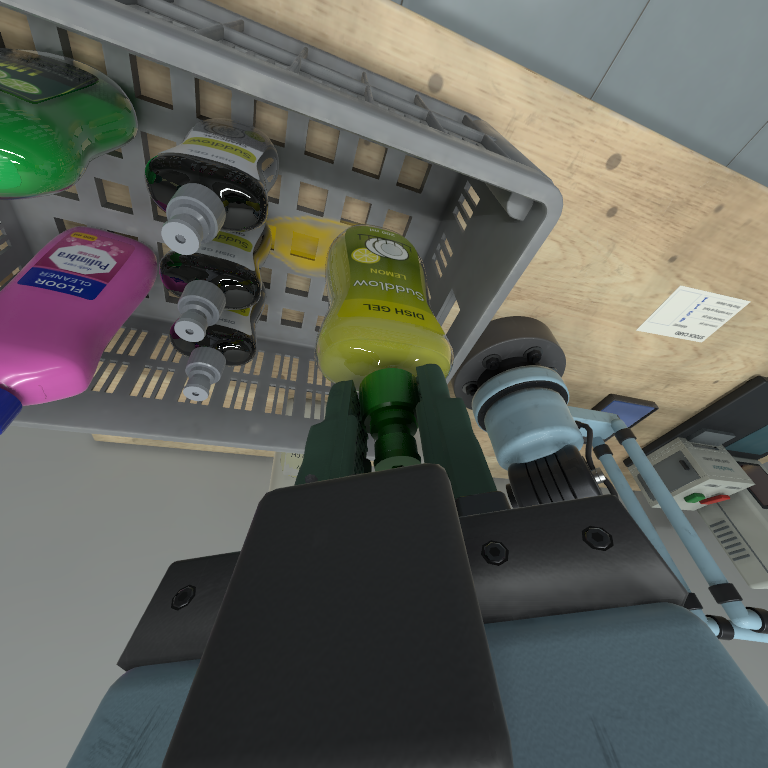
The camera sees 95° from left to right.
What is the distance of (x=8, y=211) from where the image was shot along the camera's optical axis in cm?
30.8

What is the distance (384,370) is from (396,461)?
0.131ft

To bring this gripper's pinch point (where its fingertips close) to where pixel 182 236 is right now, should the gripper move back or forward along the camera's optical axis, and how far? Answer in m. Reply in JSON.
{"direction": "forward", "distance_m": 0.027}

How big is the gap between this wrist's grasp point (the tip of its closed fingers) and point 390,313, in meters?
0.040

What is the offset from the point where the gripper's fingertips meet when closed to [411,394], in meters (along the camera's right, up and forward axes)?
(0.008, 0.002, -0.014)

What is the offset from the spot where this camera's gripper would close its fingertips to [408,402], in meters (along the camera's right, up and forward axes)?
(0.007, -0.001, -0.019)

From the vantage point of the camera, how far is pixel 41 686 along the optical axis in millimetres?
411

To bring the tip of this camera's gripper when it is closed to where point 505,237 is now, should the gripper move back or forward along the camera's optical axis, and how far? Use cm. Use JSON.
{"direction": "forward", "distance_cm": 7.6}

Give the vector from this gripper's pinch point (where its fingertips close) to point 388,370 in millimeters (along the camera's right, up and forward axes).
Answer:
(-1, 12, -10)

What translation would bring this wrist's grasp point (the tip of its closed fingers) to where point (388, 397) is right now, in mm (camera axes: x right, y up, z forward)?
(-1, 1, -19)

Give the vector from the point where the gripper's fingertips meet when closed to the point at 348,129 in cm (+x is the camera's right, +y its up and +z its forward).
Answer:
(-1.9, 12.4, 0.3)

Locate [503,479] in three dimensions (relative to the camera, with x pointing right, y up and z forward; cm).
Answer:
(29.0, -23.2, 84.4)

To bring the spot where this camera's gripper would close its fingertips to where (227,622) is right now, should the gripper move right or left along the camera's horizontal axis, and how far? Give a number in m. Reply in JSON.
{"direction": "left", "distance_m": 0.021}

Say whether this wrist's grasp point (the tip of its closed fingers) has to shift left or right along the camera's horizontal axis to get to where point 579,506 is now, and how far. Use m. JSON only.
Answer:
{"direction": "right", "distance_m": 0.034}

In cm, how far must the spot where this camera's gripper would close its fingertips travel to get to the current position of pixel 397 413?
2.0

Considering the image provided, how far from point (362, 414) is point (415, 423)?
2.2 centimetres

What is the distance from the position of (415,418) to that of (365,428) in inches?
0.86

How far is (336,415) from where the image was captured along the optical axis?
13.0cm

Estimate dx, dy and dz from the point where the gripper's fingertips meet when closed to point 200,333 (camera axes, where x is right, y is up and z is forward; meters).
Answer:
(-0.125, 0.040, 0.072)

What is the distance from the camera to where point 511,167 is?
18.1cm
